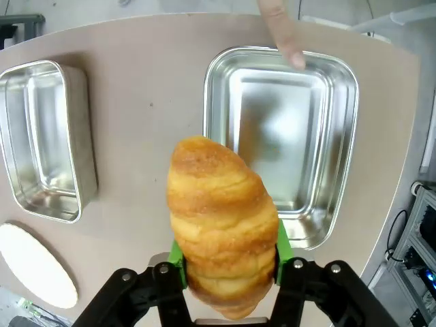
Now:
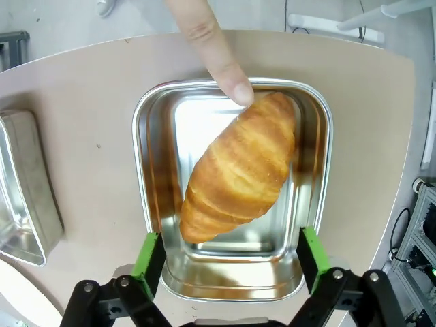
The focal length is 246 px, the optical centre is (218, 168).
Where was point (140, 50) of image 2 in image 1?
[201, 23]
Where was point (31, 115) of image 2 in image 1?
[83, 73]
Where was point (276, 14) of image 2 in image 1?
[290, 15]
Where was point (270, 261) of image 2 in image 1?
[298, 218]
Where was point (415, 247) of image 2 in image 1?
[411, 248]
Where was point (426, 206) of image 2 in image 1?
[423, 208]
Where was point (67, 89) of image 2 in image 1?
[125, 51]
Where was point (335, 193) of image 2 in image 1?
[354, 160]
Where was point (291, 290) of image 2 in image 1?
[320, 240]
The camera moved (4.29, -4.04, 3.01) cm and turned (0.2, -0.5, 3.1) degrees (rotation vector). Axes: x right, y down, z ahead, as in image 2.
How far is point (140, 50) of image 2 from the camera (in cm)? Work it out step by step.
Same point in image 1: (201, 23)
Lens distortion: too large to triangulate
Depth by eye ≈ 18.2 cm
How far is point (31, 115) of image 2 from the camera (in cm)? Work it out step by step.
Same point in image 1: (83, 73)
Lens distortion: too large to triangulate
Depth by eye ≈ 19.9 cm
